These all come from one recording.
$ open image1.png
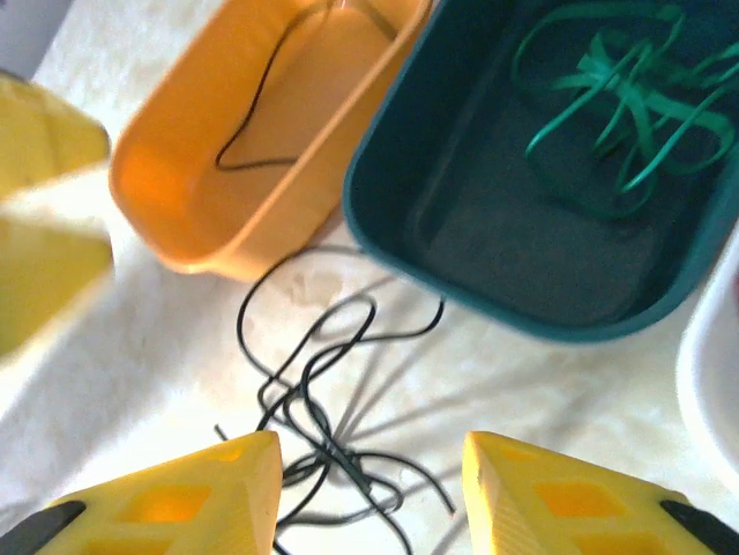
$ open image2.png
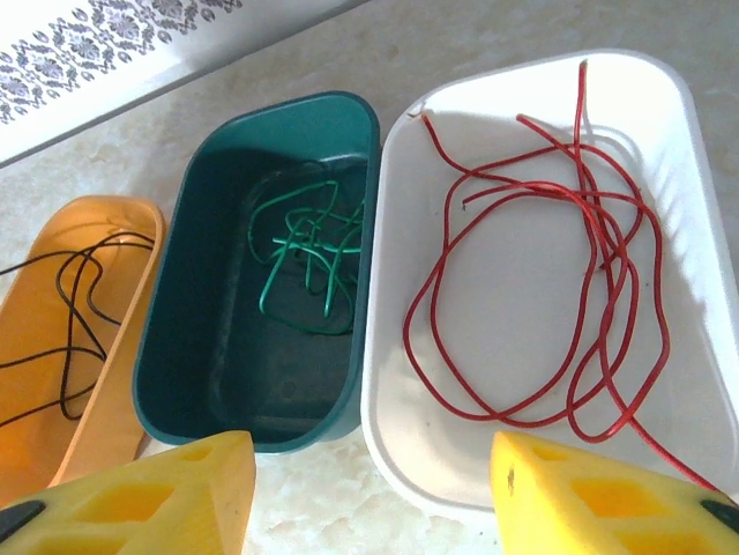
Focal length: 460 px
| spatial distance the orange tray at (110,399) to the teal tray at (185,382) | 5.0 cm |
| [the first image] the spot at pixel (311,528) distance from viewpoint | 25.8 cm |
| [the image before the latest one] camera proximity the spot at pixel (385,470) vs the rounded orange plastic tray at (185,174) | the spot at pixel (385,470) |
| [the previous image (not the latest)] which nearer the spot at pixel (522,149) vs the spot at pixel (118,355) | the spot at pixel (522,149) |
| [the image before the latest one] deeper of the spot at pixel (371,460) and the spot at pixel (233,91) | the spot at pixel (233,91) |
